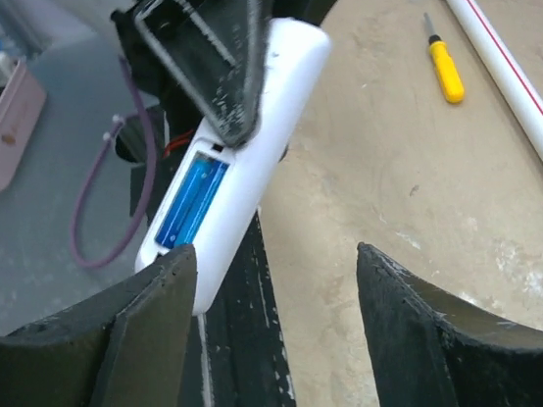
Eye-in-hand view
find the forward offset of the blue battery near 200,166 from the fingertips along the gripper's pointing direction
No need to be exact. The blue battery near 200,166 is 5 cm ahead.
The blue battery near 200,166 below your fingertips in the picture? No.
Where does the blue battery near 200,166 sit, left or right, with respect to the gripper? Left, as far as I can tell.
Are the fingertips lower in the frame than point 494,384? No.
